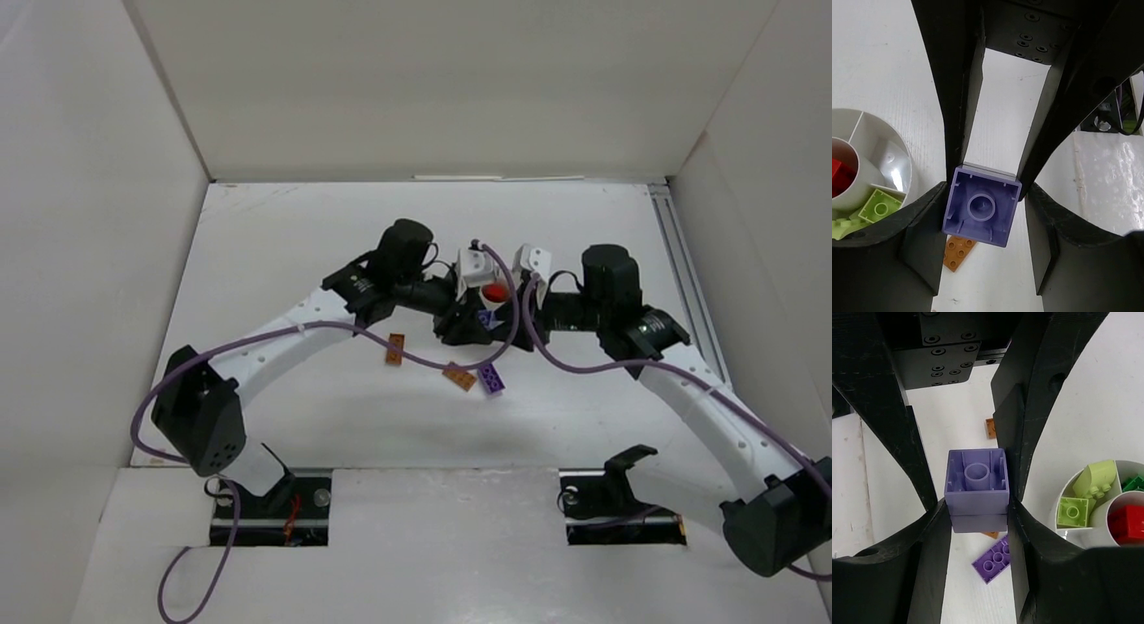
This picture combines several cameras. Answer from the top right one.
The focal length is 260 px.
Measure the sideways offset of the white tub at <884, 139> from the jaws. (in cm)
left: 14.5 centimetres
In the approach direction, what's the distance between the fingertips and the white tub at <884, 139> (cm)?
15.4 centimetres
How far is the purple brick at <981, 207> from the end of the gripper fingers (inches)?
1.0 inches
